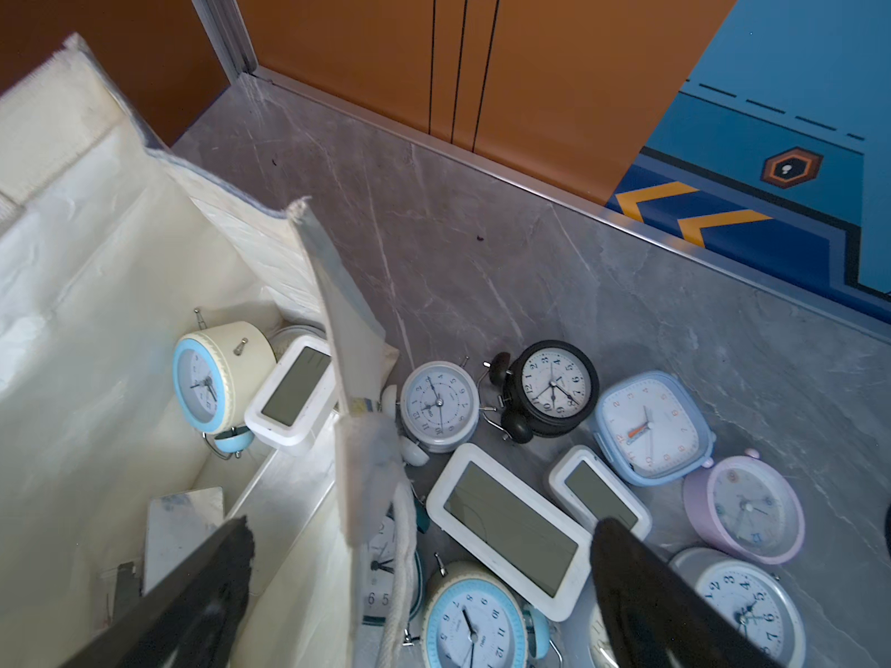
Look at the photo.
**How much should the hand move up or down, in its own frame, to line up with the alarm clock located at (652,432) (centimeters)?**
Down 16.0 centimeters.

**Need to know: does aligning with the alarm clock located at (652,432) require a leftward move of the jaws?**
No.

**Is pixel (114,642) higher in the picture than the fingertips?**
No.

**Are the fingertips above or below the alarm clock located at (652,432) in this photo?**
Below.

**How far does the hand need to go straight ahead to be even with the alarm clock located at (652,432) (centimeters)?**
~22.1 centimeters.

